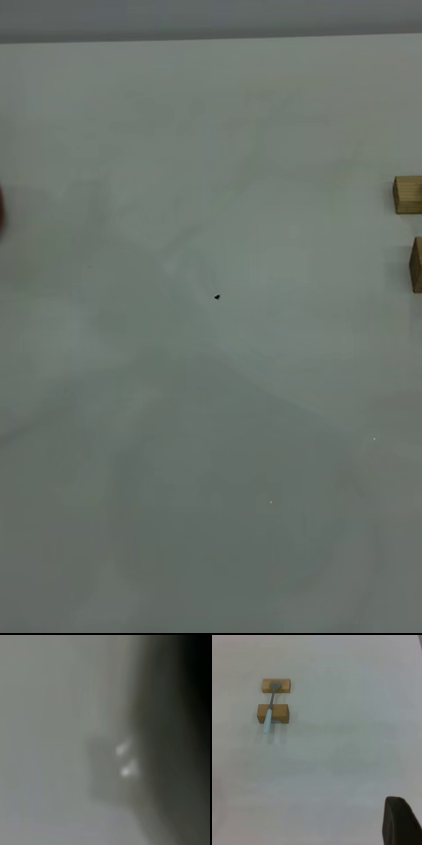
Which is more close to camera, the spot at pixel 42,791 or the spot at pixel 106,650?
The spot at pixel 106,650.

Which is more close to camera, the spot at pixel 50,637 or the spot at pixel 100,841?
The spot at pixel 50,637.

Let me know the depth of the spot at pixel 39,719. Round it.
7in.

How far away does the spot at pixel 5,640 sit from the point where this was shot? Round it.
7in.

